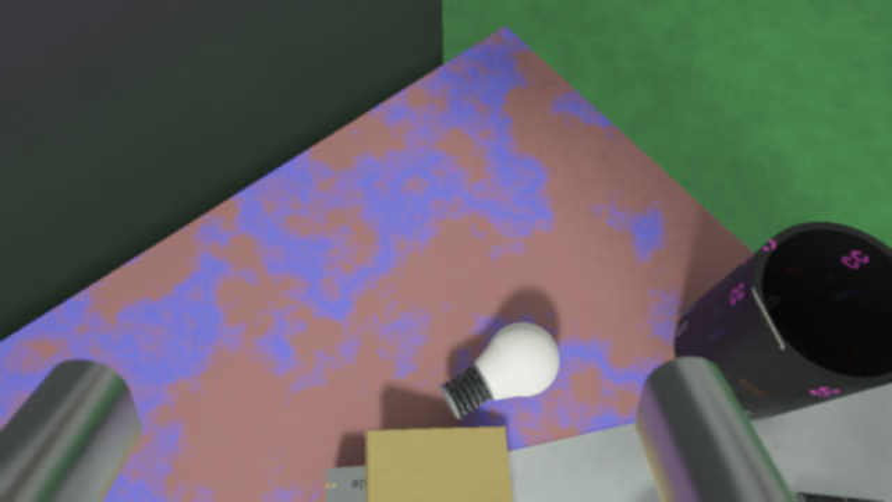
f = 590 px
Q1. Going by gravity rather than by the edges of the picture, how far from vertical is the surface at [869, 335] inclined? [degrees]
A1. 0

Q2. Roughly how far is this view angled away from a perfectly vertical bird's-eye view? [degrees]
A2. 24

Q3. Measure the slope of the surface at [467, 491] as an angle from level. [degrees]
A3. 17

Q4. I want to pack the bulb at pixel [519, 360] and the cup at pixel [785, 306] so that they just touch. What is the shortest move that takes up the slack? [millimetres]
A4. 84

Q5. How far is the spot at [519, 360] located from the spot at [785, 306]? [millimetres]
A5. 190

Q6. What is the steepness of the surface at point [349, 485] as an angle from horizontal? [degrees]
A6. 0

